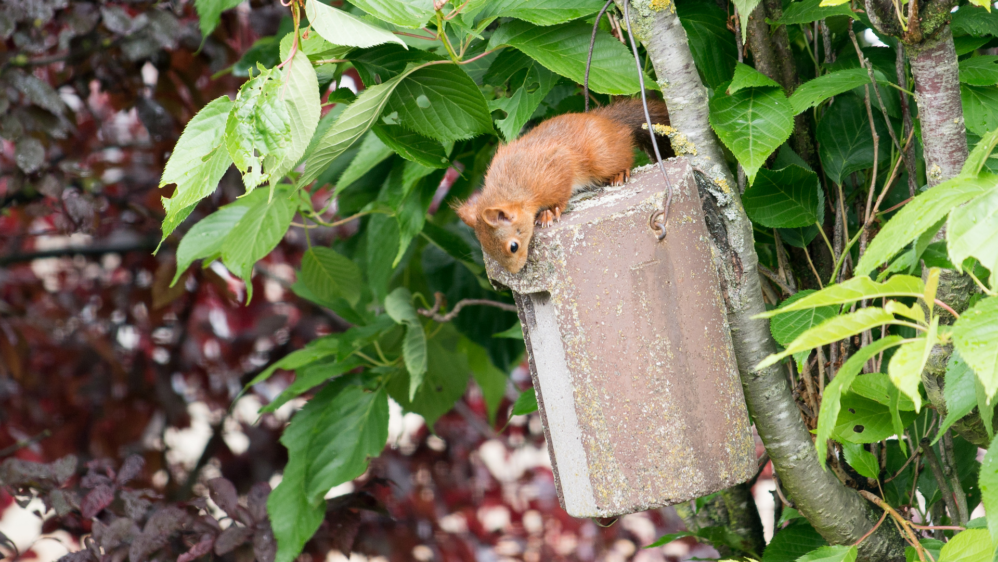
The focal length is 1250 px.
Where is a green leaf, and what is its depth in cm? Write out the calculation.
Location: (853, 293)
Edge pixels: (755, 316), (921, 281)
Size in the image = sqrt((921 - 755)^2 + (316 - 281)^2) = 170 px
Physical size: about 10.3 cm
Depth = focal length * physical size / size in the image = 1250 * 10.3 / 170 = 75.7 cm
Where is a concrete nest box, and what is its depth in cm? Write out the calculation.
Location: (632, 350)
Edge pixels: (608, 189), (656, 506)
Size in the image = sqrt((656 - 608)^2 + (506 - 189)^2) = 321 px
Physical size: about 24.7 cm
Depth = focal length * physical size / size in the image = 1250 * 24.7 / 321 = 96.2 cm
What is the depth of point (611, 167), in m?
1.100
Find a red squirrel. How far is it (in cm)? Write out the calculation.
Location: (556, 173)
Edge pixels: (476, 231), (660, 101)
Size in the image = sqrt((660 - 476)^2 + (231 - 101)^2) = 225 px
Physical size: about 19.1 cm
Depth = focal length * physical size / size in the image = 1250 * 19.1 / 225 = 106.1 cm
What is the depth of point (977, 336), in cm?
73.7
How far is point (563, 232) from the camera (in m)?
0.954
